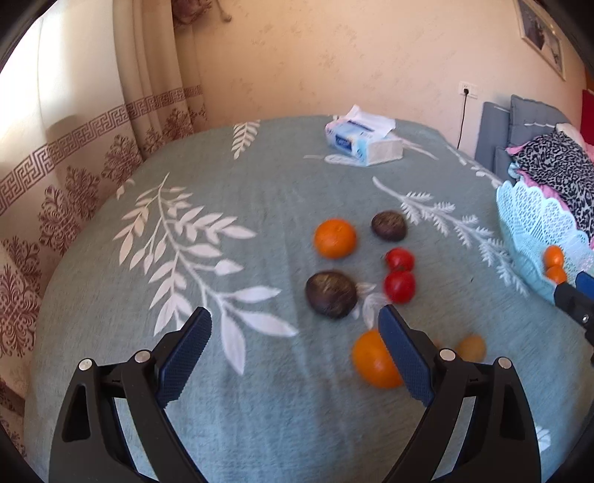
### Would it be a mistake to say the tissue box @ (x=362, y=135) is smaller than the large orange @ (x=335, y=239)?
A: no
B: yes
B

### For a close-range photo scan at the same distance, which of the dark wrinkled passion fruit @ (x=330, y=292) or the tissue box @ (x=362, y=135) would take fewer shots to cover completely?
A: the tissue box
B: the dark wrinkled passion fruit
B

